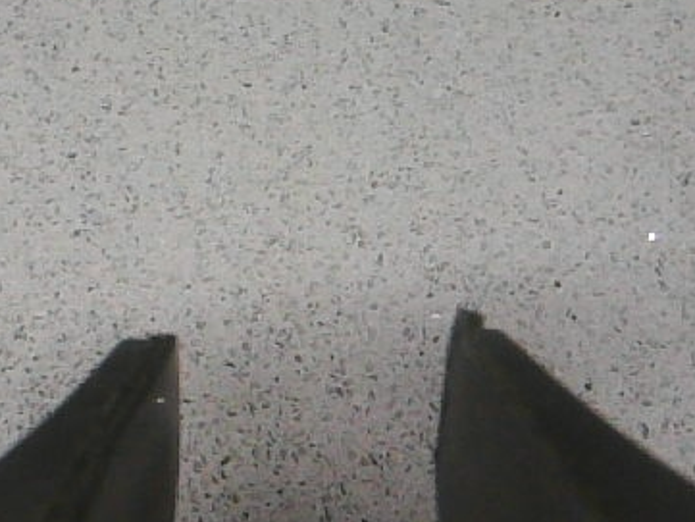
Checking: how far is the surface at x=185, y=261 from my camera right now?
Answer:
~12.4 inches.
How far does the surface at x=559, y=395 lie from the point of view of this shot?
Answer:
~4.0 inches.
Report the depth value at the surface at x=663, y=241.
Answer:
~12.4 inches.
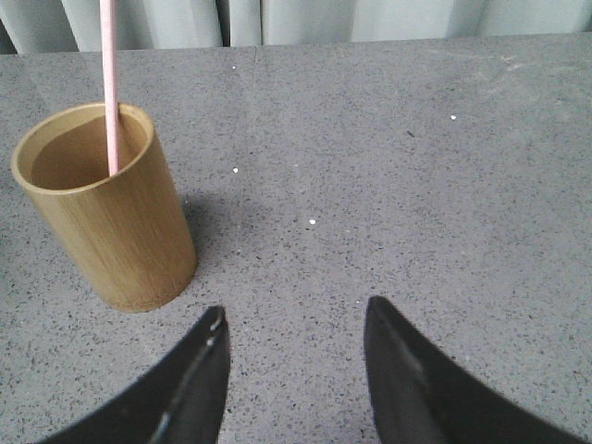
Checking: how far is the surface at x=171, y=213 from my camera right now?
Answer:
~11.6 inches.
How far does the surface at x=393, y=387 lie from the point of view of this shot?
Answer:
~3.4 inches.
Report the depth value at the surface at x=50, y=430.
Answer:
~11.1 inches.
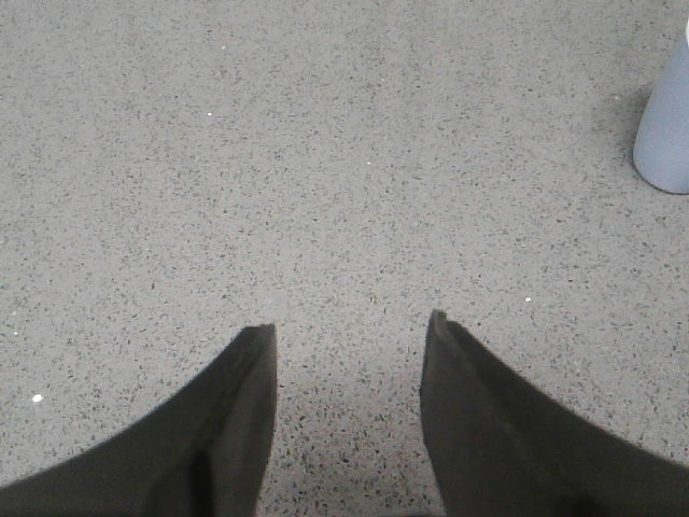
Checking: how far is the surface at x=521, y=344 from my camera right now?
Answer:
~12.4 inches.
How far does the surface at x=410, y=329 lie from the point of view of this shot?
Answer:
~12.8 inches.
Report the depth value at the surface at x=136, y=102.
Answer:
~17.0 inches.
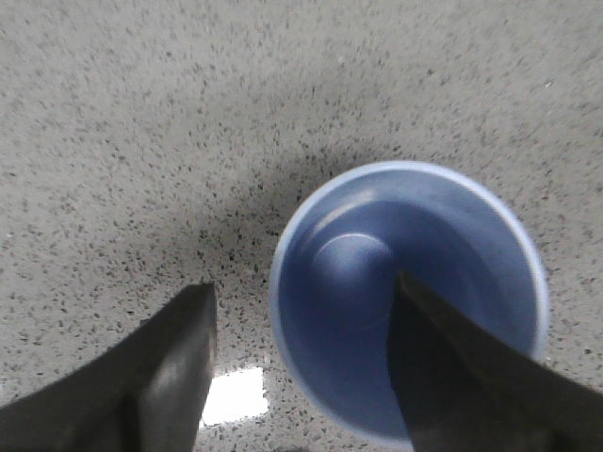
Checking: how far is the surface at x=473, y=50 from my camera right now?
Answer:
~10.0 inches.
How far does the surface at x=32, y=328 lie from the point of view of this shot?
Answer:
~8.9 inches.
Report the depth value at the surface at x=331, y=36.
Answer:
~9.9 inches.
